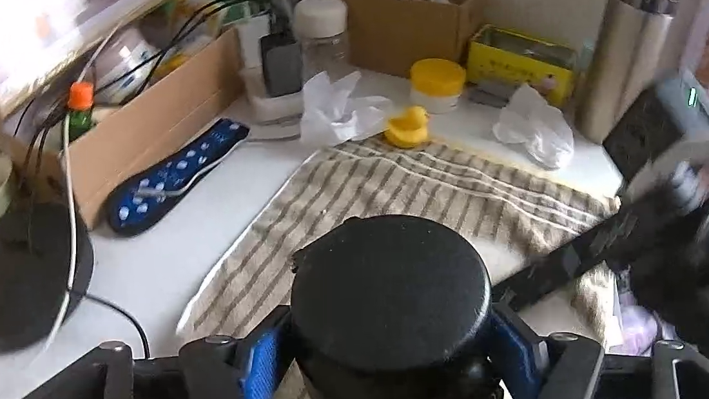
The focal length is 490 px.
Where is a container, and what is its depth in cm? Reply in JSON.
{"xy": [437, 82], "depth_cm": 56.2}
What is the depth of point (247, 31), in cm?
54.4
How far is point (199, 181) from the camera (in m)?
0.47
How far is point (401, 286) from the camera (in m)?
0.12
